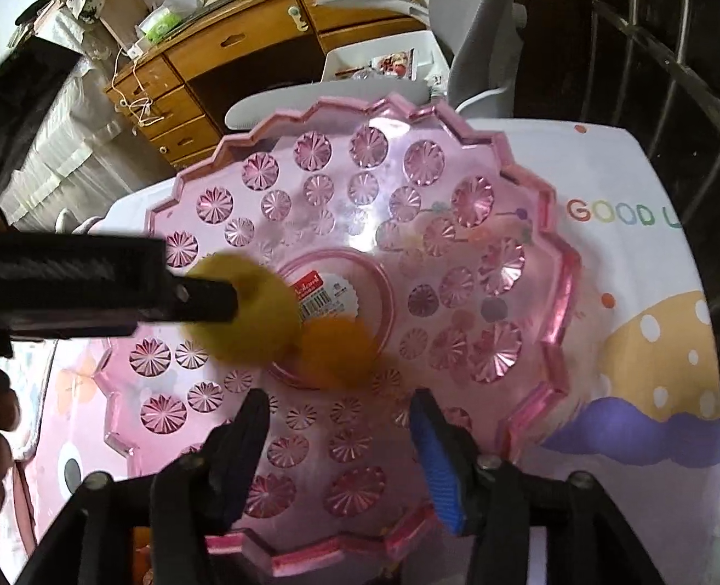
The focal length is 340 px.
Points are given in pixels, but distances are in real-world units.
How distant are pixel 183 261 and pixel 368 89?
0.247 meters

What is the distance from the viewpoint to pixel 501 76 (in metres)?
0.363

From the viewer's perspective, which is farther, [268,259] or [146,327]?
[268,259]

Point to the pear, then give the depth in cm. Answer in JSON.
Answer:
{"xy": [256, 321], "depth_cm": 16.0}

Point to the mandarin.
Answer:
(337, 353)

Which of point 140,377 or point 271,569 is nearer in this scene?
point 271,569

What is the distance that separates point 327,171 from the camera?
0.230 meters

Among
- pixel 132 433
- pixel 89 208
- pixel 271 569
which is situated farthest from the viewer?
pixel 89 208

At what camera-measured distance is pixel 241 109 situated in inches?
13.04

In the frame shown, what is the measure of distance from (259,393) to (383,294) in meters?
0.116

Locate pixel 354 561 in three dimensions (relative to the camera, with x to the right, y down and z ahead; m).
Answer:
(-0.001, 0.148, 0.141)

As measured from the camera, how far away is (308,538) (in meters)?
0.101

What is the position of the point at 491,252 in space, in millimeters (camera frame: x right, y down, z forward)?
(67, -21, 160)

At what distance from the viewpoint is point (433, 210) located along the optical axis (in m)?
0.195

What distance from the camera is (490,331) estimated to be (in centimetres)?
14.4

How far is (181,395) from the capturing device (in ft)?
0.589

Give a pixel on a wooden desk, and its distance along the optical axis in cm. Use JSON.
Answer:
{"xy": [239, 41], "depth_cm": 76.6}

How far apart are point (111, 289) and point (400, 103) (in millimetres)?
192

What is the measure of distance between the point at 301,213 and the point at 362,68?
581 mm

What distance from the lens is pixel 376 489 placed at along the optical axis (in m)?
0.116
